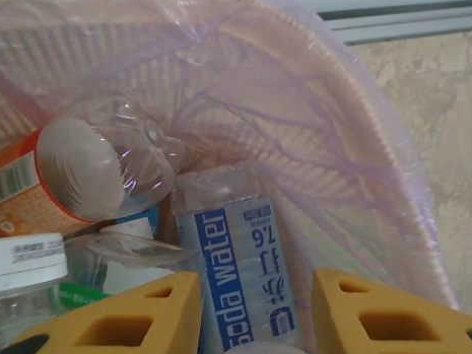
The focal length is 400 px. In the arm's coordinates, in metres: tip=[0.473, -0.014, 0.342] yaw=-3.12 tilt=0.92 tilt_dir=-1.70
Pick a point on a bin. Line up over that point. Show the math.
Bin: pixel (356, 144)
Going straight down, the gripper lands at: (184, 318)
Offset right in the image ≈ 0.047 m
Offset up in the image ≈ 0.056 m
Image right, in the arm's axes = (cos(yaw), sin(yaw)) = (cos(-3.12), sin(-3.12)) = (-1.000, -0.022)
Image up, in the arm's axes = (-sin(yaw), cos(yaw)) = (0.022, -1.000)
Move = offset right * image right + offset up * image up = 0.047 * (-1.000, -0.022) + 0.056 * (0.022, -1.000) = (-0.046, -0.057) m
Target = tip + move = (0.473, -0.014) + (-0.046, -0.057) = (0.427, -0.071) m
Length of the move = sqrt((-0.046)^2 + (-0.057)^2) = 0.073 m
Already lined up (within 0.02 m)? 0.073 >= 0.02, so no
